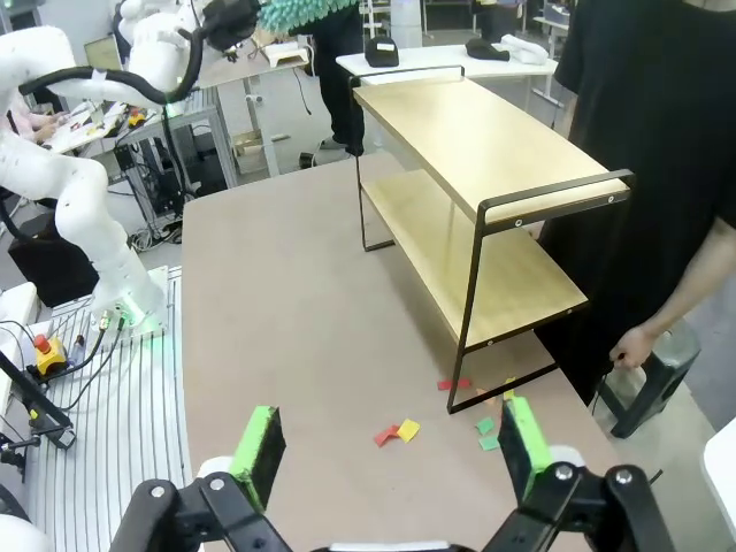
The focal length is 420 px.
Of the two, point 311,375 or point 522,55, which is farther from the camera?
point 522,55

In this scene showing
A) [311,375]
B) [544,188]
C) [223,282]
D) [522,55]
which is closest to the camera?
[544,188]

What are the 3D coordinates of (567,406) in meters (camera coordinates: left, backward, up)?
(-0.315, -0.554, -0.177)

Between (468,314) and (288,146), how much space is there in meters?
2.633

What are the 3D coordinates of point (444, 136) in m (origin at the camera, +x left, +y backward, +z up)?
(-0.105, -0.469, 0.179)

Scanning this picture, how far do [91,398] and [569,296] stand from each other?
0.965 metres

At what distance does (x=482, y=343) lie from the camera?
476mm

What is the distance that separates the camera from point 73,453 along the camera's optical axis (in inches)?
27.83

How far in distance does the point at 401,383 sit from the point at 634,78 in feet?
1.837

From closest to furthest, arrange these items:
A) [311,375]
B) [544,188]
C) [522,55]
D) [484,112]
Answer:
[544,188], [484,112], [311,375], [522,55]

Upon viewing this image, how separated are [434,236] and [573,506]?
1.801 ft

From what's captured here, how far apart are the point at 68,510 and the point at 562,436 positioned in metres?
0.904

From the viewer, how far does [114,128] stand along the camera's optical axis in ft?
6.398

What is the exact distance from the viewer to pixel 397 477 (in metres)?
0.535

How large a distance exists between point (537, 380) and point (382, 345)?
10.15 inches

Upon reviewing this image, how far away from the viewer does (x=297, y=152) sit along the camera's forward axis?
2715 millimetres

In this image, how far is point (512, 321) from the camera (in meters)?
0.485

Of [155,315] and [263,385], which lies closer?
[263,385]

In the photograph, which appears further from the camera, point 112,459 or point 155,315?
point 155,315

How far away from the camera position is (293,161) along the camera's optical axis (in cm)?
265.1

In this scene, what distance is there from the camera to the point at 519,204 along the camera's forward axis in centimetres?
36.1

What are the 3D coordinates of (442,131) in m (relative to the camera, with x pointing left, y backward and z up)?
(-0.105, -0.478, 0.188)

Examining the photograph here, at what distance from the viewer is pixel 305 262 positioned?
0.855 metres
